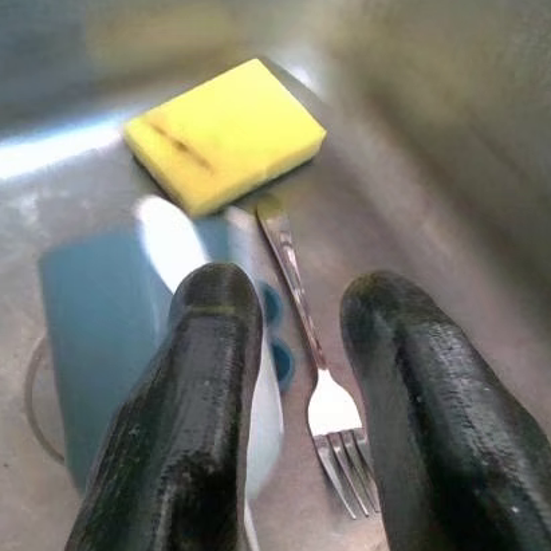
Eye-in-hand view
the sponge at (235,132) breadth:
9 cm.
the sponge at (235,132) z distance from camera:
29 cm.
